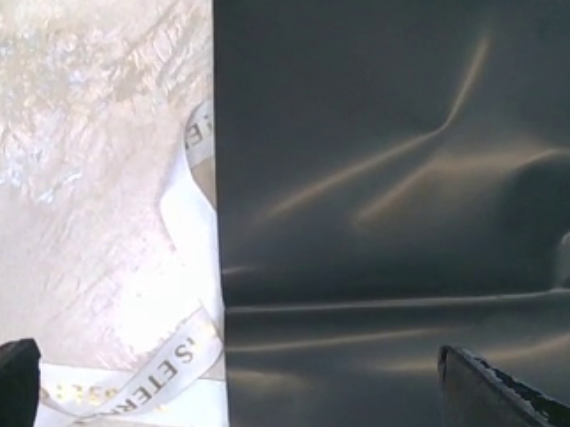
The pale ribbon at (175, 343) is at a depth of 34.0 centimetres.
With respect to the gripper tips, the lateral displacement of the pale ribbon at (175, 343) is 4.0 centimetres left.
